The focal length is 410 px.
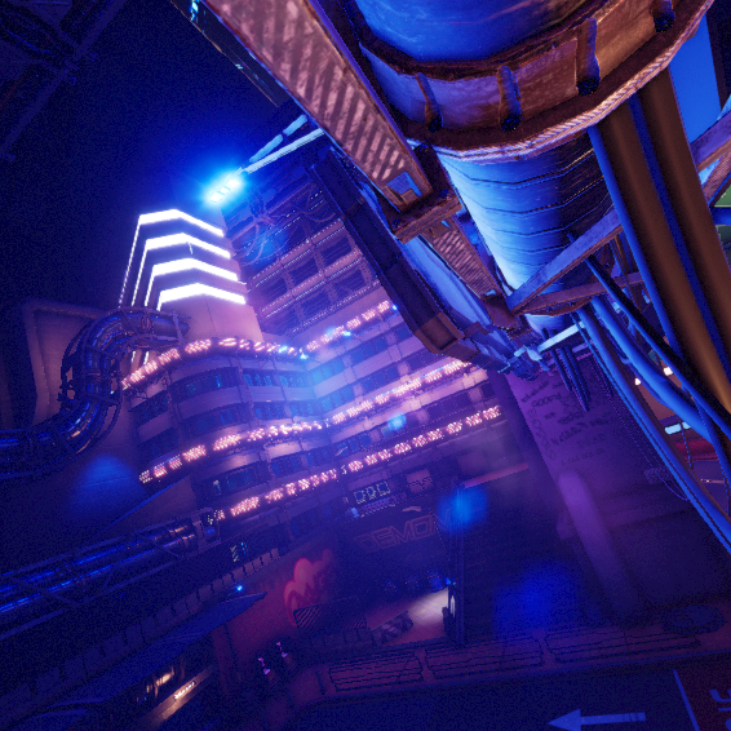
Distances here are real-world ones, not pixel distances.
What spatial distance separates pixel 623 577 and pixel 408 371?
23050mm

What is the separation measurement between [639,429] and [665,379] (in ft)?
54.1

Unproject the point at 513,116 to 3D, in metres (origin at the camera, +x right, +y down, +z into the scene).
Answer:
(0.70, -1.17, 1.98)

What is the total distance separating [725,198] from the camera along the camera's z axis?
1716 cm

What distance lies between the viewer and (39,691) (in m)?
15.1

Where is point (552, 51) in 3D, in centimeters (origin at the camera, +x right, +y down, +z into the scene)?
(72, -122, 163)

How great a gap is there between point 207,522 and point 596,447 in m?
23.6

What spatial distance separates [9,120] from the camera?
44.5ft

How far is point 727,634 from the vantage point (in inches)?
565

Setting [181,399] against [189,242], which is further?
[189,242]

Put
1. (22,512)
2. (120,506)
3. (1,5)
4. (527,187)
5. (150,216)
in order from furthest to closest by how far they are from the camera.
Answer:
(150,216)
(120,506)
(22,512)
(1,5)
(527,187)

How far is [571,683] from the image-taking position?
15.0 m

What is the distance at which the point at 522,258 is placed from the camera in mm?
4383

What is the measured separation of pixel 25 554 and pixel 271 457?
50.7ft

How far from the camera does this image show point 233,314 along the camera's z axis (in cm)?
3653

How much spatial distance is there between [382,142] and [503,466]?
34.4 metres

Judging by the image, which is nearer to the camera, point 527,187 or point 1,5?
point 527,187

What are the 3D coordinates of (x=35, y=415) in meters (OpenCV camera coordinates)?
(-21.78, 3.29, 26.85)

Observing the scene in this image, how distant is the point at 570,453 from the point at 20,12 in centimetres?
2477

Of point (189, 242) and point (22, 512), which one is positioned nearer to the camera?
point (22, 512)

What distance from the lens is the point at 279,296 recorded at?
175 ft

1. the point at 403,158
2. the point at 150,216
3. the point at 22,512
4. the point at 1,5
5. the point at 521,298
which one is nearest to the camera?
the point at 403,158

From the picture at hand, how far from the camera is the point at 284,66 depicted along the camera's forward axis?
1199 millimetres
